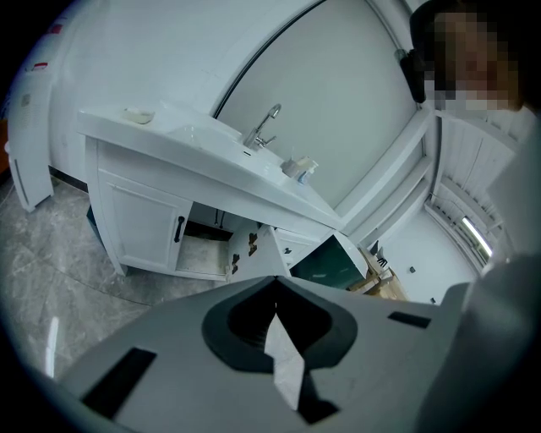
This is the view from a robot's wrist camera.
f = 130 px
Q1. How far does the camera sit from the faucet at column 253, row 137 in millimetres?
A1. 596 mm

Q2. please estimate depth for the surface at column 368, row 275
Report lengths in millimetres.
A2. 1410 mm

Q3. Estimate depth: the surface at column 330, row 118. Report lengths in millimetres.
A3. 782 mm

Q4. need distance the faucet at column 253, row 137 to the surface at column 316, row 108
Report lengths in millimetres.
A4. 550 mm

